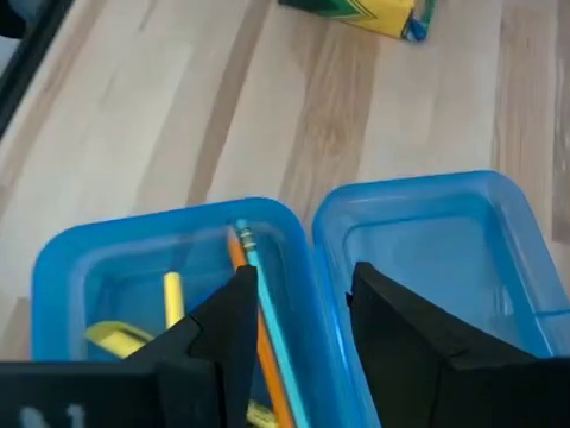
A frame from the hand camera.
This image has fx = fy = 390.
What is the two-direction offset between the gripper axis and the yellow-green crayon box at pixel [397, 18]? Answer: 8.4 cm to the right / 9.2 cm up
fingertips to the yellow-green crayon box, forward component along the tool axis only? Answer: roughly 21.8 cm
